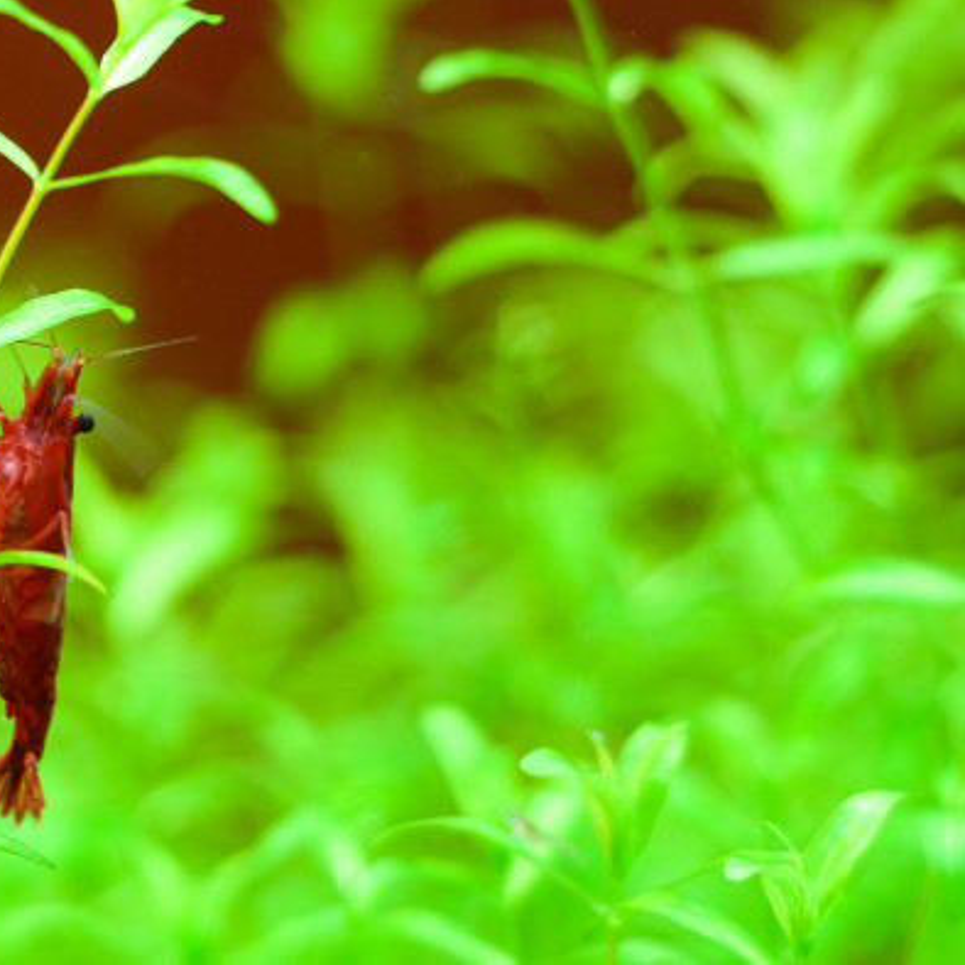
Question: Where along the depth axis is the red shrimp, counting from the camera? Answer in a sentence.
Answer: The depth is 10.2 centimetres.

